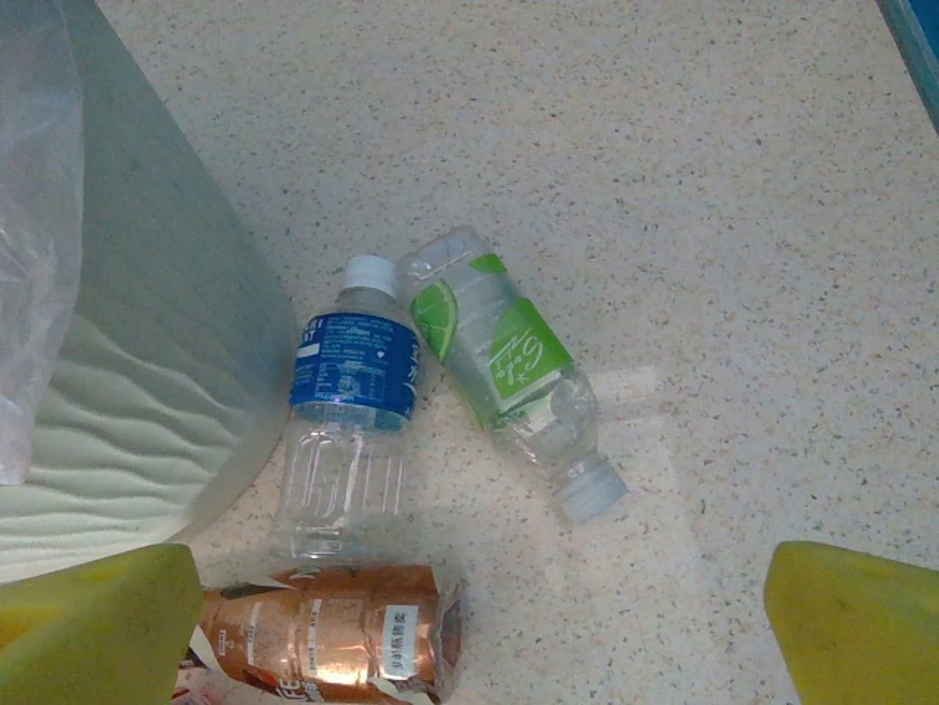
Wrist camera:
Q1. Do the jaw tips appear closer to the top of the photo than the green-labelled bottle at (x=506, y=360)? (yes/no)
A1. no

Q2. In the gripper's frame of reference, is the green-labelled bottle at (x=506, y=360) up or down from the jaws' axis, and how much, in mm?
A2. 50 millimetres down

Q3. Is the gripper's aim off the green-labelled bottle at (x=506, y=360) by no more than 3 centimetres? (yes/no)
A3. no

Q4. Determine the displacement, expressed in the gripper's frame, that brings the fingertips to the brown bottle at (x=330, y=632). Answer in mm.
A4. 61 millimetres left, 138 millimetres down and 96 millimetres forward

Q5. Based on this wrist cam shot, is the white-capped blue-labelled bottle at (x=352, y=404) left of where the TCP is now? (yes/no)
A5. yes

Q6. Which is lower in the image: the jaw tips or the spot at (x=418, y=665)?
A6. the spot at (x=418, y=665)

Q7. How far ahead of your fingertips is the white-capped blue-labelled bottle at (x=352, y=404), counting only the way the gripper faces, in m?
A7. 0.166 metres

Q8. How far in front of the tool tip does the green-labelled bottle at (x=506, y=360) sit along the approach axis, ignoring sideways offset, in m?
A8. 0.178 metres

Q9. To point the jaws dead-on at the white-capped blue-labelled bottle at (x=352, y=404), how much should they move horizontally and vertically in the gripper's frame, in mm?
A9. 58 millimetres left and 68 millimetres down

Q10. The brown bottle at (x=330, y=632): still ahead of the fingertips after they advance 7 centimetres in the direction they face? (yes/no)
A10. yes

